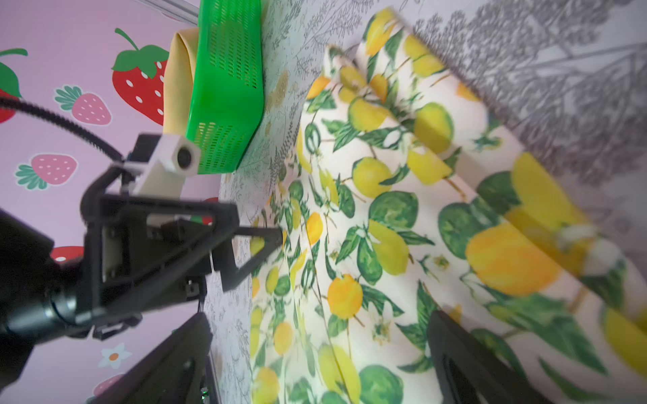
Query: Express the location of the lemon-print skirt relative to the camera as a 3D vector in millimetres, with the axes being x right, y down, z forward.
Result: (44, 9, 94)
